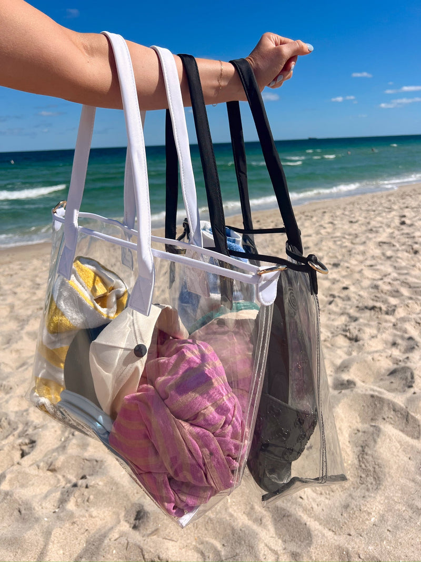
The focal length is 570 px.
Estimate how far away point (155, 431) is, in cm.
75.3
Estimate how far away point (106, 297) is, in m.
0.924
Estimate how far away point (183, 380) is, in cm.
75.0
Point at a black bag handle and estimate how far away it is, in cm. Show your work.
Pixel: (204, 159)
Endpoints: (186, 55), (216, 250)
Span in pixels = sqrt((216 - 186)**2 + (250 - 55)**2) = 197 px
Actual span ~ 25.9 cm
Distance = focal length * actual span / span in pixels = 570 * 25.9 / 197 = 74.9 cm
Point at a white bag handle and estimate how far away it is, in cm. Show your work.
Pixel: (137, 171)
Endpoints: (112, 34), (130, 306)
Span in pixels = sqrt((130 - 112)**2 + (306 - 34)**2) = 273 px
Actual span ~ 33.9 cm
Distance = focal length * actual span / span in pixels = 570 * 33.9 / 273 = 70.8 cm
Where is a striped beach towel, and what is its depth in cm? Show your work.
Pixel: (182, 426)
Endpoints: (180, 516), (183, 341)
Span in pixels = sqrt((183 - 180)**2 + (516 - 341)**2) = 175 px
Actual span ~ 23.1 cm
Distance = focal length * actual span / span in pixels = 570 * 23.1 / 175 = 75.2 cm
